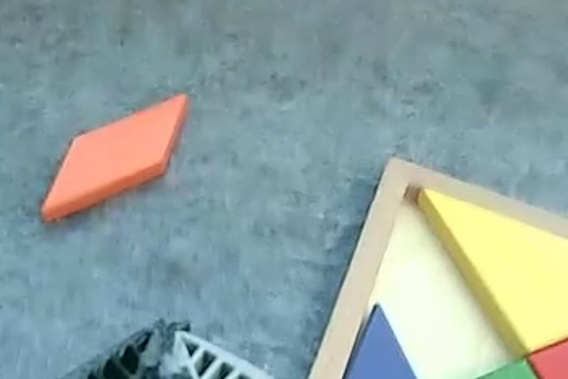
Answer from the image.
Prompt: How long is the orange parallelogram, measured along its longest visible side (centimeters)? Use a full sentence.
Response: The longest visible dimension of the orange parallelogram is 5.7 cm.

